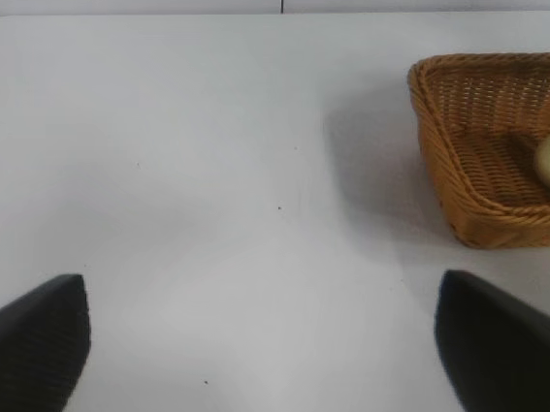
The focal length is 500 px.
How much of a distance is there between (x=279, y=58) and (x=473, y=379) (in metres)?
0.549

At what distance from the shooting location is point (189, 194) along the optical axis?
468 mm

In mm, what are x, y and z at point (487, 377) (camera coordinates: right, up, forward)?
(43, -35, 103)

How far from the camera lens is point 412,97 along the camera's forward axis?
18.02 inches

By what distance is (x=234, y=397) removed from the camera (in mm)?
350

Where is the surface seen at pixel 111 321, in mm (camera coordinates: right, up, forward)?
(-126, -89, 385)

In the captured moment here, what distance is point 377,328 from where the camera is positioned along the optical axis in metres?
0.387

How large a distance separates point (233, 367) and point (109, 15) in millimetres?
514

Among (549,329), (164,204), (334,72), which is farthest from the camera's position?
(334,72)

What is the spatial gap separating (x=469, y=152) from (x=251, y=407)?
1.030 feet

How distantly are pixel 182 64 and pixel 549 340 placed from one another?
1.866 feet

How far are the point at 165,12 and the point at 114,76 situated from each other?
0.157 metres

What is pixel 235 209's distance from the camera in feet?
1.506

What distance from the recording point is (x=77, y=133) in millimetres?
518

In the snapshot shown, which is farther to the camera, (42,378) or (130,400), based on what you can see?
(130,400)

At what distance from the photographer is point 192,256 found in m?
0.425

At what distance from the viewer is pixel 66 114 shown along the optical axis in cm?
53.5

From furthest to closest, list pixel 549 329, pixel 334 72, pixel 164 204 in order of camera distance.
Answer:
pixel 334 72, pixel 164 204, pixel 549 329

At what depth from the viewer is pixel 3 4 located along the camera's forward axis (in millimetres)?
660

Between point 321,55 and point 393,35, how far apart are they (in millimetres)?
107

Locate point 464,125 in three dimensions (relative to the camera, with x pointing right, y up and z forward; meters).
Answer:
(0.191, 0.081, 0.510)

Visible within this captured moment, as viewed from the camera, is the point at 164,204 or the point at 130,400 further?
the point at 164,204
